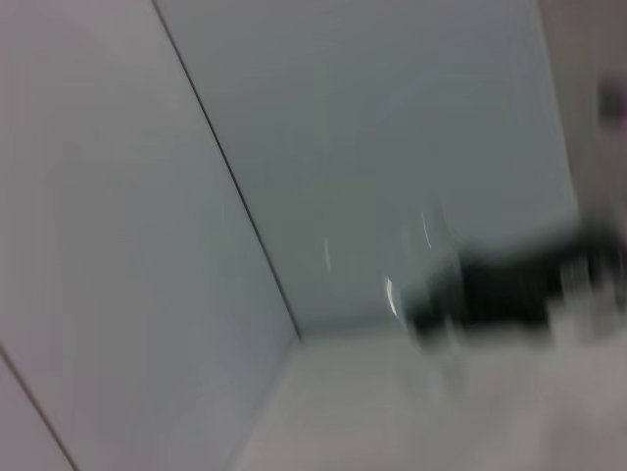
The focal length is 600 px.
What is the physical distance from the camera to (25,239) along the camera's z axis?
0.456 metres

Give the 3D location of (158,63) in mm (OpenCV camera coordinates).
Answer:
(-155, -183, 628)

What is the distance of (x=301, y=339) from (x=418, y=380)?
0.186m

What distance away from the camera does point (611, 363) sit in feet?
2.045

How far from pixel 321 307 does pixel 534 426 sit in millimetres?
304

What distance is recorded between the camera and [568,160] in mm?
642

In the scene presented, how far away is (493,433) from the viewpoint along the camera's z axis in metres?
0.592

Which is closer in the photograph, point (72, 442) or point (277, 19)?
point (72, 442)

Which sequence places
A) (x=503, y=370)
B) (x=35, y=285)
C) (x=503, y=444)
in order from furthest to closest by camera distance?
(x=503, y=370) → (x=503, y=444) → (x=35, y=285)

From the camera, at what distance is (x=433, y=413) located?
0.643 meters

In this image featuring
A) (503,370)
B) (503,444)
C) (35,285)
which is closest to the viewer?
(35,285)

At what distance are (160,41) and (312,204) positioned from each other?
0.819 feet

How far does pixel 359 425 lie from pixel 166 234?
298 millimetres

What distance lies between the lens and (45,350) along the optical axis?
458 mm

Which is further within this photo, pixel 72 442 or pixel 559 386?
pixel 559 386

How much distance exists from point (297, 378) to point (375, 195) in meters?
0.266

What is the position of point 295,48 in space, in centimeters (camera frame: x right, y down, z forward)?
(-1.2, -20.2, 63.8)

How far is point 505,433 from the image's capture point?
58.7cm

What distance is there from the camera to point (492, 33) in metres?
0.594

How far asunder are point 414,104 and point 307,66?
123 mm

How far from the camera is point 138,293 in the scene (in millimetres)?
556

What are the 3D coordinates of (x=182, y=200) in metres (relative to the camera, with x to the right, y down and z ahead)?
(-0.132, -0.040, 0.633)
